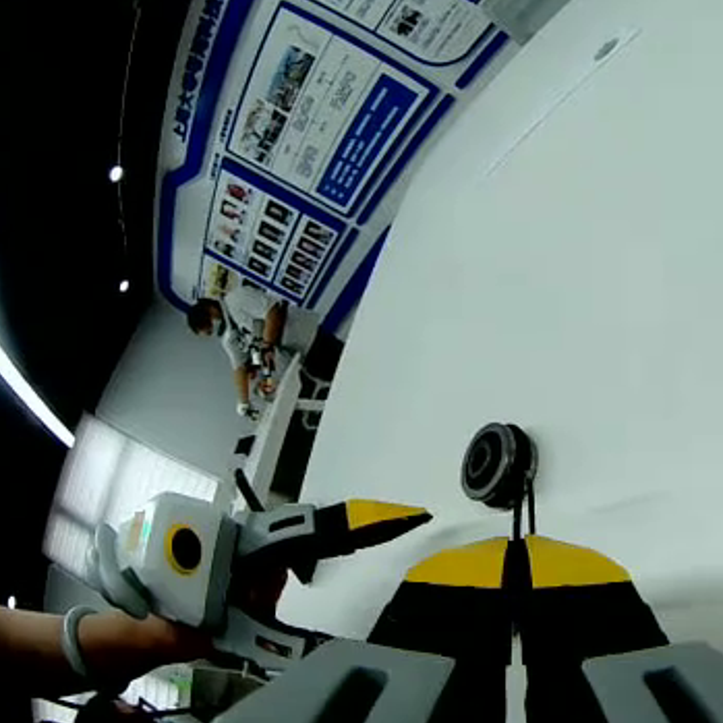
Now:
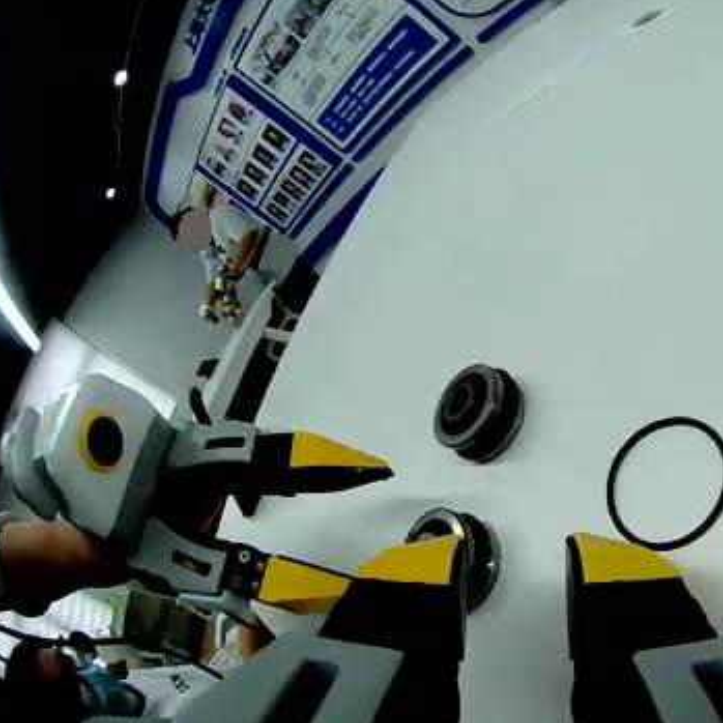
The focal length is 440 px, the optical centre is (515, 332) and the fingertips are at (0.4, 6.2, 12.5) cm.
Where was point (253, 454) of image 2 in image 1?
[314, 528]
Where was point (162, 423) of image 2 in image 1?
[228, 520]
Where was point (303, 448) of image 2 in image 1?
[356, 513]
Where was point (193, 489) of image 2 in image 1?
[261, 570]
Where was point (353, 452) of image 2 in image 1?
[398, 506]
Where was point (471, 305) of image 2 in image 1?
[483, 364]
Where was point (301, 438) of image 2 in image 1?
[353, 505]
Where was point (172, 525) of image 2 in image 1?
[252, 613]
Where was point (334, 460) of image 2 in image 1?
[383, 516]
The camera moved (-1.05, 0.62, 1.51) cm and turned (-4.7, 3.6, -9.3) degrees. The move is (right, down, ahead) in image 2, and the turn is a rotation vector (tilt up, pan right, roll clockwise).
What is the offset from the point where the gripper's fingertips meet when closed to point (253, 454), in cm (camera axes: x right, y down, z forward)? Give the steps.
In image 1: (314, 528)
Lens distortion: too large to triangulate
Estimated depth ~ 17.6 cm
Right of the camera ~ -12.4 cm
Down from the camera ~ 5.8 cm
From the fingertips = (right, down, depth) - fingertips = (-12.4, 5.8, 17.6) - (0.4, 6.2, 12.5) = (-12.8, -0.4, 5.1) cm
Between the fingers? no
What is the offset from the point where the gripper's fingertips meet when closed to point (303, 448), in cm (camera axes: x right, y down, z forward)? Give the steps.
In image 1: (356, 513)
Lens distortion: too large to triangulate
Estimated depth ~ 17.9 cm
Right of the camera ~ -9.7 cm
Down from the camera ~ 5.3 cm
From the fingertips = (right, down, depth) - fingertips = (-9.7, 5.3, 17.9) - (0.4, 6.2, 12.5) = (-10.1, -0.9, 5.4) cm
Between the fingers? no
